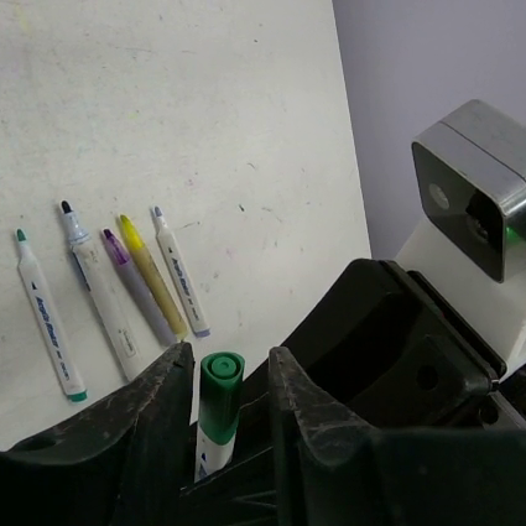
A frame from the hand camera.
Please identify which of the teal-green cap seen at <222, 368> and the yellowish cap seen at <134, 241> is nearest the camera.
the teal-green cap
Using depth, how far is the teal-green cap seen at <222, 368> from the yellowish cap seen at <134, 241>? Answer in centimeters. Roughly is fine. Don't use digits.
twenty-three centimetres
